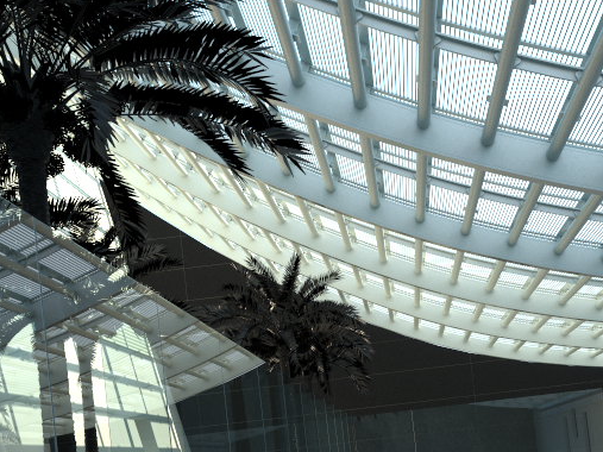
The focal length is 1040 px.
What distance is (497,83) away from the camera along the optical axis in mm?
12777

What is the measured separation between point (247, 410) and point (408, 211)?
358 inches

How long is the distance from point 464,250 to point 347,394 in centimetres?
1914

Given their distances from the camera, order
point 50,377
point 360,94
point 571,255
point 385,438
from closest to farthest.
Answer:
point 50,377, point 360,94, point 571,255, point 385,438

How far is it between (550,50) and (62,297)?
7711 millimetres

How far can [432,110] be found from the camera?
1540 centimetres

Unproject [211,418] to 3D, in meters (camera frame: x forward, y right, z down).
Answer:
(10.55, -0.93, 1.96)

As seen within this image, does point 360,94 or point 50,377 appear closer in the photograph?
point 50,377

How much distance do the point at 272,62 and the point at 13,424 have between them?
11.0 meters

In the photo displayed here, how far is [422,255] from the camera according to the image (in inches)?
982

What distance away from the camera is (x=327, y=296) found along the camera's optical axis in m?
39.5

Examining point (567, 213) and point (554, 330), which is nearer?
point (567, 213)

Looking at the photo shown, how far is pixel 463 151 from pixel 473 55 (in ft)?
9.63

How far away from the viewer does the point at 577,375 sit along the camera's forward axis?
38403 mm

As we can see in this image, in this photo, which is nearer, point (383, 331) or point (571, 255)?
point (571, 255)

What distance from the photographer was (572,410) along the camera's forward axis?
36.9 m

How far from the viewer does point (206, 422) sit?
10.3 m

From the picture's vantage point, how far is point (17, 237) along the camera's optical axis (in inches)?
231

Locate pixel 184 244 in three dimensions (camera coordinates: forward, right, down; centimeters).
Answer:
(4109, -449, 78)

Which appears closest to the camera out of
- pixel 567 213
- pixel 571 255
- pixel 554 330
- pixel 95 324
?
pixel 95 324

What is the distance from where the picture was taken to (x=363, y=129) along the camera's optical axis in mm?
15390

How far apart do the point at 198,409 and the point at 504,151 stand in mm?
7060

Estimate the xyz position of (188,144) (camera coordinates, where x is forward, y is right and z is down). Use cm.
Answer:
(2206, -229, -160)
